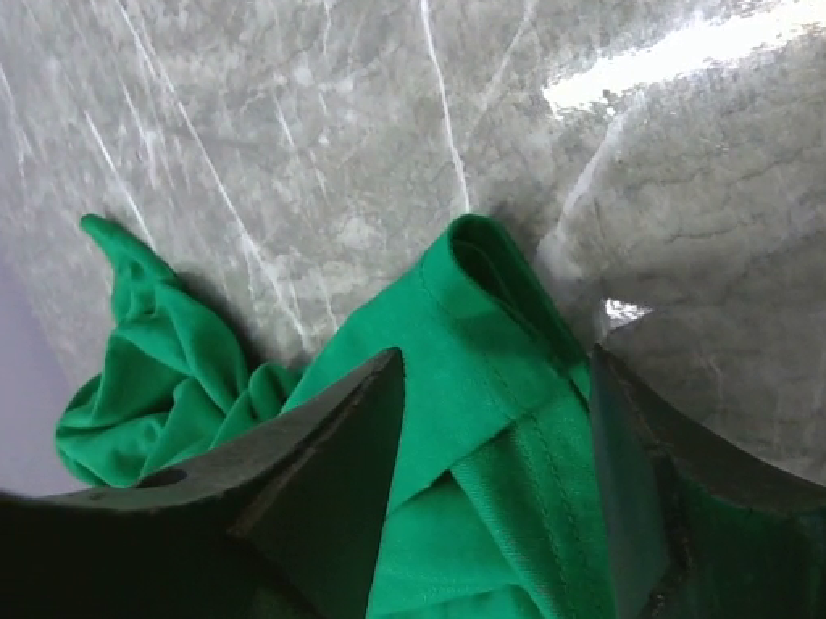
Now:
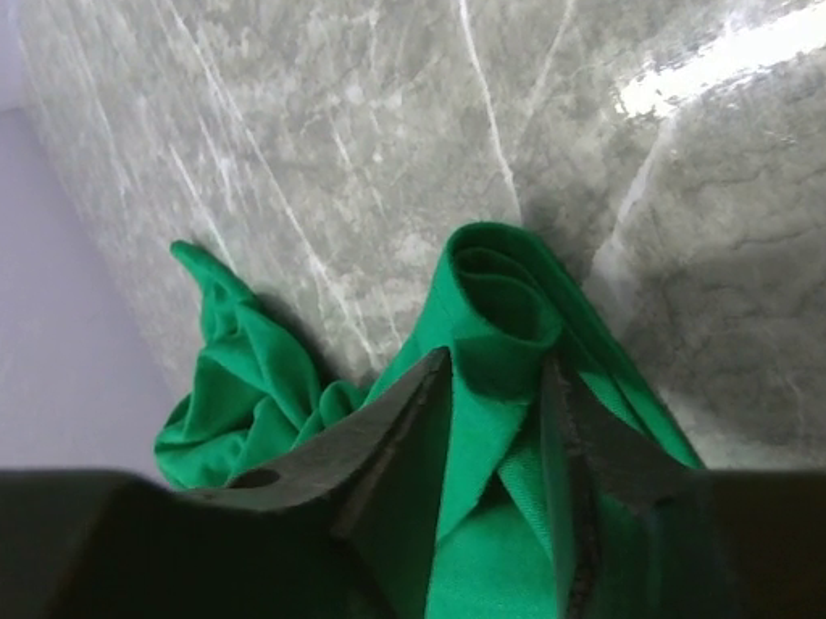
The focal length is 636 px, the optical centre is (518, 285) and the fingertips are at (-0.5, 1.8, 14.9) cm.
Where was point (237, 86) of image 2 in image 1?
[171, 57]
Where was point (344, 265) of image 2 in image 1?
[280, 246]
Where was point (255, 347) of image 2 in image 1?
[177, 327]
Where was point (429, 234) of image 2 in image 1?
[374, 218]
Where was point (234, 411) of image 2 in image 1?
[150, 394]
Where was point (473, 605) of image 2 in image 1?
[404, 580]
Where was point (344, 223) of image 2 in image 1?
[283, 203]
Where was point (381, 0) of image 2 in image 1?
out of view
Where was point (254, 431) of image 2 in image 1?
[174, 413]
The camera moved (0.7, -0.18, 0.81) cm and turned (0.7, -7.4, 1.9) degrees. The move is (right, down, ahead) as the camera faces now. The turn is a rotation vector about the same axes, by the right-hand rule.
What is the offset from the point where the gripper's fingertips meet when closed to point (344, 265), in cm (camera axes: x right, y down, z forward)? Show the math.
In image 1: (280, 246)
Lens distortion: small
With the camera's turn undone = (280, 246) rotated by (-0.7, 7.4, -1.9) degrees = (369, 261)
Parallax in x = 369 - 344 = 25 px
Pixels from centre = 369 - 518 = -149 px
Depth = (focal length × move right - pixels from centre × move ahead) / parallax = (636 × 0.7 - (-149) × 0.81) / 25 = (445.2 - (-120.69)) / 25 = 565.89 / 25 = 22.6 cm
Right of the camera = (x - centre x) × depth / focal length = (344 - 518) × 22.6 / 636 = -6.2 cm
Down from the camera = (y - centre y) × depth / focal length = (265 - 285) × 22.6 / 636 = -0.7 cm
Offset = (right, down, depth) - fingertips = (-6.2, -0.7, 22.6) - (-0.5, 1.8, 14.9) = (-5.7, -2.5, 7.7) cm
Between the fingers? no
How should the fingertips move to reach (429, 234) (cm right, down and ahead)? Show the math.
In image 1: (374, 218)
Lens distortion: small
With the camera's turn undone = (374, 218) rotated by (-0.7, 7.4, -1.9) degrees = (457, 231)
Parallax in x = 457 - 429 = 28 px
Pixels from centre = 457 - 518 = -61 px
Depth = (focal length × move right - pixels from centre × move ahead) / parallax = (636 × 0.7 - (-61) × 0.81) / 28 = (445.2 - (-49.41)) / 28 = 494.61 / 28 = 17.7 cm
Right of the camera = (x - centre x) × depth / focal length = (429 - 518) × 17.7 / 636 = -2.5 cm
Down from the camera = (y - centre y) × depth / focal length = (234 - 285) × 17.7 / 636 = -1.4 cm
Offset = (right, down, depth) - fingertips = (-2.5, -1.4, 17.7) - (-0.5, 1.8, 14.9) = (-2.0, -3.2, 2.8) cm
Between the fingers? no
